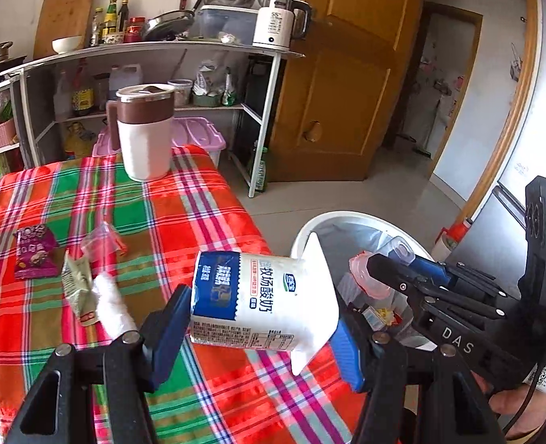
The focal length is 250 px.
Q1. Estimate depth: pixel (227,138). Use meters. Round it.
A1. roughly 1.39m

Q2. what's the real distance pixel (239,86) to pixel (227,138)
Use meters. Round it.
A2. roughly 0.33m

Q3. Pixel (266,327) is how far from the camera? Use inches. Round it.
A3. roughly 4in

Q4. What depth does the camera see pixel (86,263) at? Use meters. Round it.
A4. roughly 0.20m

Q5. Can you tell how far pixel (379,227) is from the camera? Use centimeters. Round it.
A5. roughly 38cm

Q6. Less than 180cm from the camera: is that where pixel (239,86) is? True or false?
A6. true

